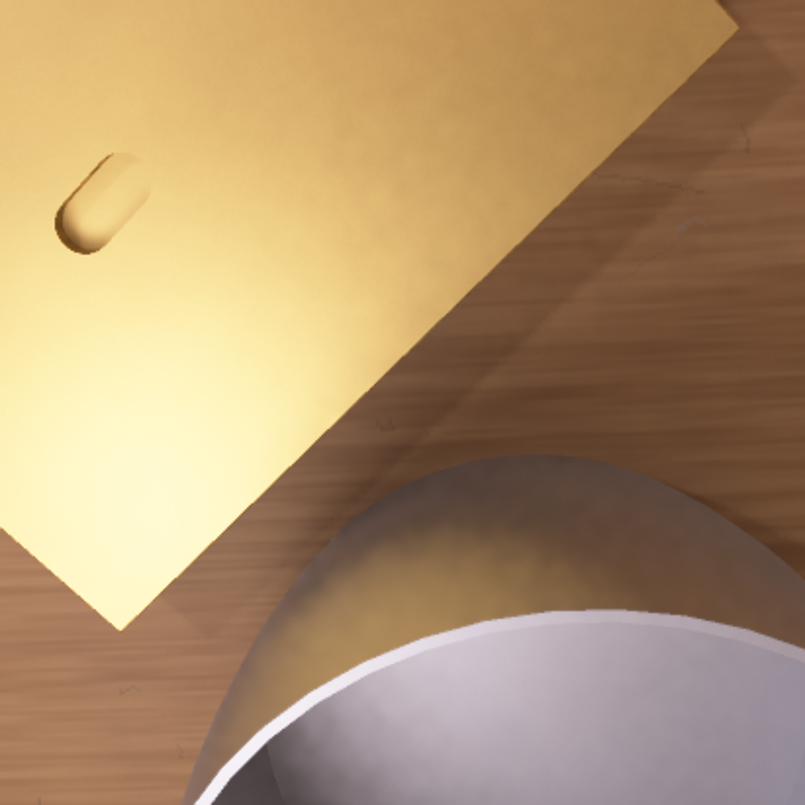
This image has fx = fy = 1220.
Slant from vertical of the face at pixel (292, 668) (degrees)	1 deg
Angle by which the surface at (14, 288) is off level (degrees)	0 deg
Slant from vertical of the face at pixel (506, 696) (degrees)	90 deg
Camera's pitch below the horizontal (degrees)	74 deg
